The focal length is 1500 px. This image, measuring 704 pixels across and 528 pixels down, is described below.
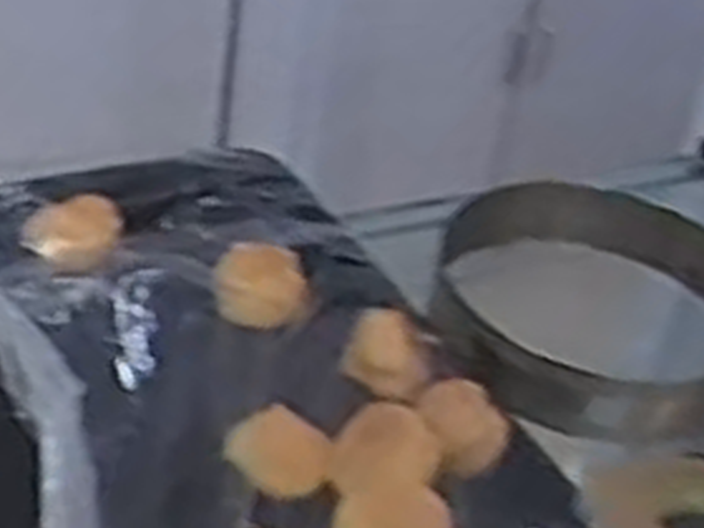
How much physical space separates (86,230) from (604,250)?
352mm

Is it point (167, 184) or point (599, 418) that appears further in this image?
point (167, 184)

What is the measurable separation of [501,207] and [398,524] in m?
0.320

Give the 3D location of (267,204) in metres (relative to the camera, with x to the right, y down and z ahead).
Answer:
(-0.054, -0.038, 0.964)

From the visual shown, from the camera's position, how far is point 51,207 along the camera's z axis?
3.029 feet

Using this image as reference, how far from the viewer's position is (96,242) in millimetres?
913

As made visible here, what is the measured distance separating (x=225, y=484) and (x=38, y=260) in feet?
0.710

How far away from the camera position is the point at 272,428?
2.638 feet

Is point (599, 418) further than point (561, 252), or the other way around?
point (561, 252)

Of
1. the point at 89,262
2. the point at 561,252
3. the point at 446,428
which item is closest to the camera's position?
the point at 446,428

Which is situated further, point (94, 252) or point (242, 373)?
point (94, 252)

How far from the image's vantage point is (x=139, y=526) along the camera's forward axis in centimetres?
72.8

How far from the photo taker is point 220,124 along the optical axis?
7.798 feet

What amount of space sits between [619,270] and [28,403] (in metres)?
0.458

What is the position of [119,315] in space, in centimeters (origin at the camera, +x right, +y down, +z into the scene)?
(-13.1, 2.9, 83.8)

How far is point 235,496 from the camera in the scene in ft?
2.547

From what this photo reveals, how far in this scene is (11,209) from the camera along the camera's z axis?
0.920 meters

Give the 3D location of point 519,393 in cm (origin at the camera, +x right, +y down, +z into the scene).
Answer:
(9.3, 7.3, 86.1)

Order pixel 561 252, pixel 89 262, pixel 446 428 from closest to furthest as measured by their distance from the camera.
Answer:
pixel 446 428
pixel 89 262
pixel 561 252

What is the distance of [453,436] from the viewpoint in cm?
80.5

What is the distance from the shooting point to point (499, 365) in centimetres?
86.1

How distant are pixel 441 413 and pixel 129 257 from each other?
0.723ft

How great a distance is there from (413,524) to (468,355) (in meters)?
0.147
